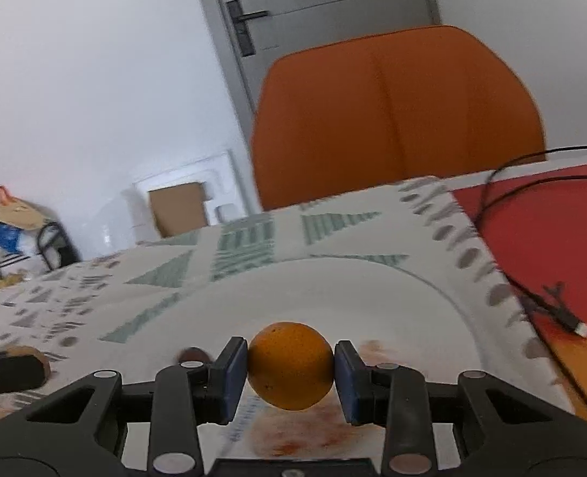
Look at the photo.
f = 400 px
the orange @ column 290, row 365 depth (from camera) (centimeters) = 12
the surface at column 445, row 131 depth (from camera) (centimeters) = 62
spatial distance the orange @ column 290, row 365 to the plate @ column 336, row 294 (centimeters) = 12
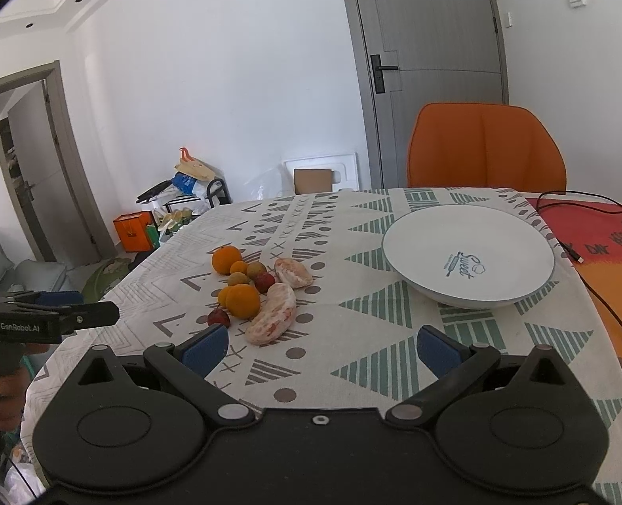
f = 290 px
the white bowl @ column 467, row 256 depth (from camera) (centimeters) = 33
the surface at column 157, row 192 depth (from camera) (centimeters) = 195
spatial distance the surface at column 382, row 285 to the white bowl @ column 467, row 256 (centimeters) = 12
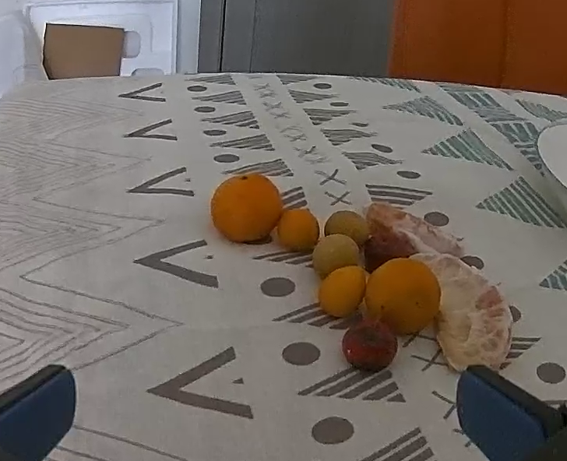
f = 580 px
the patterned tablecloth @ column 89, row 258 depth (from camera) (centimeters) = 31
the orange chair @ column 509, row 25 depth (from camera) (centimeters) = 88
spatial distance the surface at column 224, row 209 to the patterned tablecloth @ column 89, row 258 (centimeters) = 8
